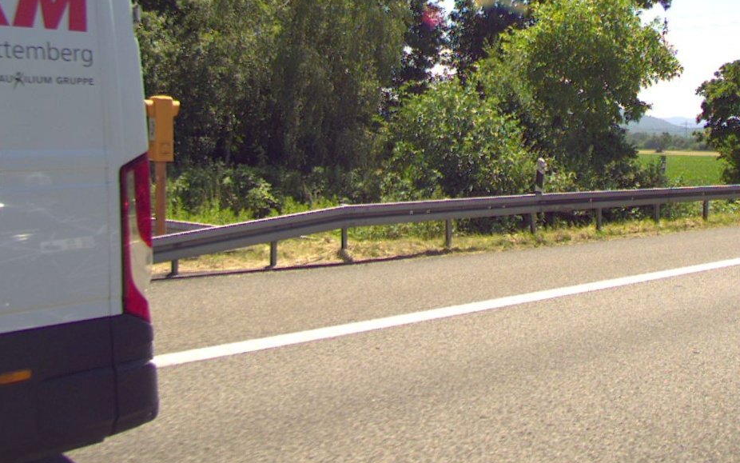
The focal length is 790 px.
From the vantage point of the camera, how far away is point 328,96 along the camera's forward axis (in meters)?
27.7

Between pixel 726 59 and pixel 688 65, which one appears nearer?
pixel 688 65

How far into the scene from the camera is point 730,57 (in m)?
25.9

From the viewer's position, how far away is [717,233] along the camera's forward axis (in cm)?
1423

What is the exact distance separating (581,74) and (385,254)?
11.6 metres

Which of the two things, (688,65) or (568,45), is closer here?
(568,45)

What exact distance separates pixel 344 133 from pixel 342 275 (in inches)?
766

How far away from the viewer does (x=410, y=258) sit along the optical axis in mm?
11038

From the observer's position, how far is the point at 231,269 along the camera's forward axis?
9988 mm

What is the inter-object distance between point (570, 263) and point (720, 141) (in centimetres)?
1769

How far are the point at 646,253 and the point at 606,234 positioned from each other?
249 cm

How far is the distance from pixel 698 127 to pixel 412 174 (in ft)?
44.0

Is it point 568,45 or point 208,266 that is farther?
point 568,45

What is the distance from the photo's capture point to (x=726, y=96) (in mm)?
24256

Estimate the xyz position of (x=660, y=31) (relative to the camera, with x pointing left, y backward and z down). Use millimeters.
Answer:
(-7724, -20318, -5074)

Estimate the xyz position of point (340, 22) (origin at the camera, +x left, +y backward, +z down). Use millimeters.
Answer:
(1127, -29812, -7652)

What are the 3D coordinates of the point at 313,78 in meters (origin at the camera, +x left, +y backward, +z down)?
(1.95, -27.58, -5.15)

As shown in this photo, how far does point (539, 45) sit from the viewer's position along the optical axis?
20.7 m

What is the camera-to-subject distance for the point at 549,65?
20088 millimetres

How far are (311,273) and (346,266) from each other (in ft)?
2.12

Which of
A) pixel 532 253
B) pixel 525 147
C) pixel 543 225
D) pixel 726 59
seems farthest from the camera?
pixel 726 59

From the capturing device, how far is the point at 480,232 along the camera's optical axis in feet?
45.3

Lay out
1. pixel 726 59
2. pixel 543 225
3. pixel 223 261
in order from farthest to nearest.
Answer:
pixel 726 59 → pixel 543 225 → pixel 223 261
